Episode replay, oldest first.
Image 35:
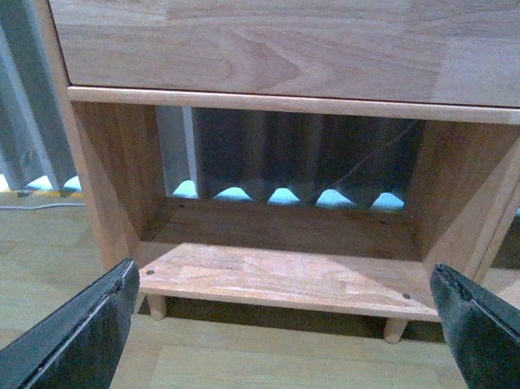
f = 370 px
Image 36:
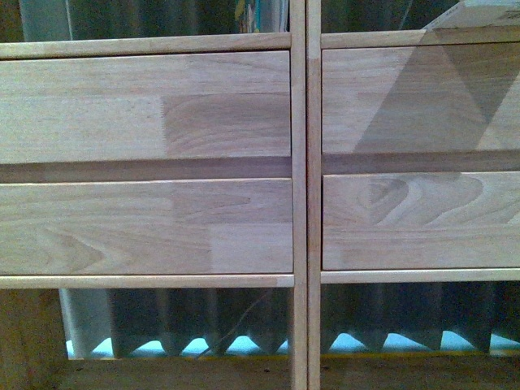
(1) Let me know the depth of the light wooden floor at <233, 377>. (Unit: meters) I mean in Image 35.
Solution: 0.657 m
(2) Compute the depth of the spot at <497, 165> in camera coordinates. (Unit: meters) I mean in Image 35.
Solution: 0.483 m
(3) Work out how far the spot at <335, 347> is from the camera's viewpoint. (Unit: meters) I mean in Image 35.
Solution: 0.710 m
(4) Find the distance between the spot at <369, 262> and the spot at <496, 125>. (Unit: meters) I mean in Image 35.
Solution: 0.335 m
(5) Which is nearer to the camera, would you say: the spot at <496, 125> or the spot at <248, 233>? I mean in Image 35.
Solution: the spot at <496, 125>
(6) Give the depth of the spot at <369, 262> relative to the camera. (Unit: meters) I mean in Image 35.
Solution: 0.716 m
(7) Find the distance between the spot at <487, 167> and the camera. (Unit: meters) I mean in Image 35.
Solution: 0.510 m
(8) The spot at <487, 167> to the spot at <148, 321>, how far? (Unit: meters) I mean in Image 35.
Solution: 0.660 m
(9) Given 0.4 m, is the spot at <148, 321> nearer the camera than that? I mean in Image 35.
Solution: nope
